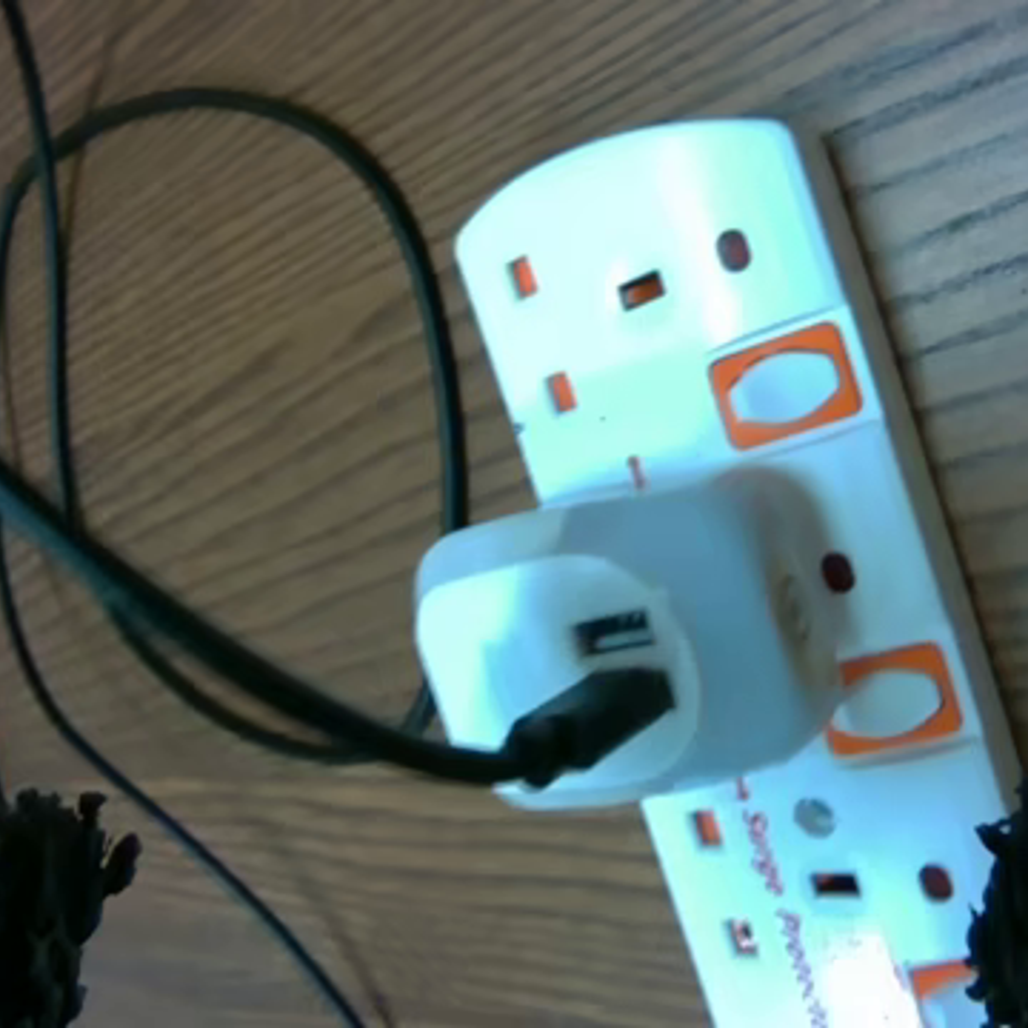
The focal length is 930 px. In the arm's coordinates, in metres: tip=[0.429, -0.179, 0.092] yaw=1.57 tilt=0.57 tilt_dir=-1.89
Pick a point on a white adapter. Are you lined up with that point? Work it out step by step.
White adapter: pixel (658, 583)
Where the gripper would land: (712, 692)
Gap right in the picture ≈ -0.009 m
Gap up in the picture ≈ 0.014 m
Picture right, in the arm's axes = (cos(yaw), sin(yaw)) = (cos(1.57), sin(1.57)) = (0.001, 1.000)
Picture up, in the arm's axes = (-sin(yaw), cos(yaw)) = (-1.000, 0.001)
Move = gap right × picture right + gap up × picture up = -0.009 × (0.001, 1.000) + 0.014 × (-1.000, 0.001) = (-0.014, -0.009) m
New position = tip + move = (0.429, -0.179) + (-0.014, -0.009) = (0.415, -0.188) m
Distance to move = √((-0.014)² + (-0.009)²) = 0.017 m
Lined up (within 0.02 m)? 0.017 < 0.02, so yes
